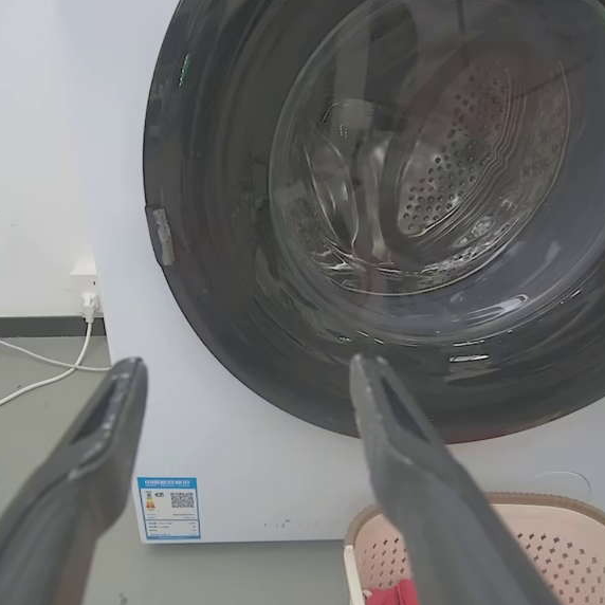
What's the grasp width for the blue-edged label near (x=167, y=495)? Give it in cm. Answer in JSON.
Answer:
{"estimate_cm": 7.0}
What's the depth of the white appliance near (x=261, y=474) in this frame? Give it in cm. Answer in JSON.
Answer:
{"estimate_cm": 60.6}
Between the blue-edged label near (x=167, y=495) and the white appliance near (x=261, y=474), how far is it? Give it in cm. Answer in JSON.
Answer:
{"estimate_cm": 11.9}
